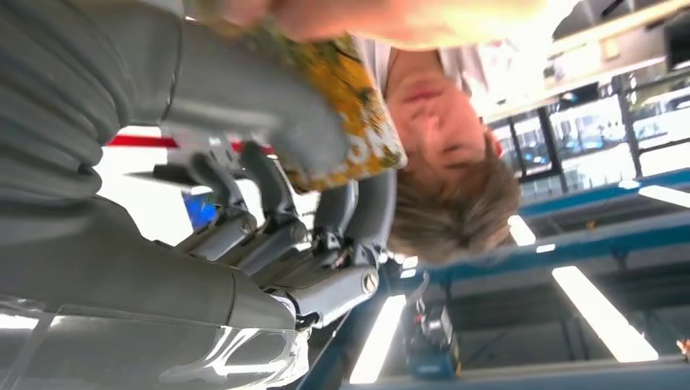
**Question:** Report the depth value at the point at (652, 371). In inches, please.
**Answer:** That's 67.1 in.

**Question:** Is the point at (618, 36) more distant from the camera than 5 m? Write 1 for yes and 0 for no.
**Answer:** 0

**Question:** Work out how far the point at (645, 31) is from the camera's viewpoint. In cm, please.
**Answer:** Somewhere near 233.3 cm.

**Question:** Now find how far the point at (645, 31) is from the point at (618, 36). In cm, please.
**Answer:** About 15.7 cm apart.

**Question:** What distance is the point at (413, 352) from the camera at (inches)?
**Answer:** The camera is 81.5 in from the point at (413, 352).

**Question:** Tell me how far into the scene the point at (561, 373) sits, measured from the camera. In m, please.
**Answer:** Depth: 1.834 m.

